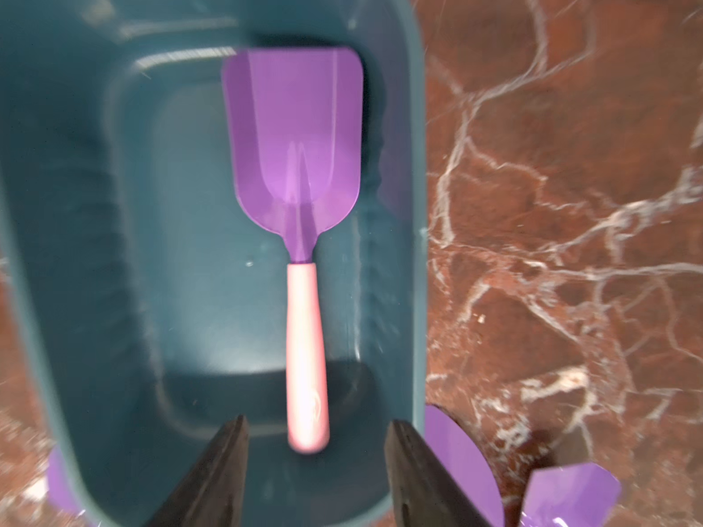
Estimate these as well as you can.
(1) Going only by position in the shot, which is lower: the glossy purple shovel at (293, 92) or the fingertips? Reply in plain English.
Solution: The fingertips are lower in the shot.
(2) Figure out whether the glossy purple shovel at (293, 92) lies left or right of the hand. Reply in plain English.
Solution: Left.
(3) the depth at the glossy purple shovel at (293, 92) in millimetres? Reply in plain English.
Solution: Maybe 150 mm.
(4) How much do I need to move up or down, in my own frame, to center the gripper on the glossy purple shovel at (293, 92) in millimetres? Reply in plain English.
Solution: A correction of 91 mm up.
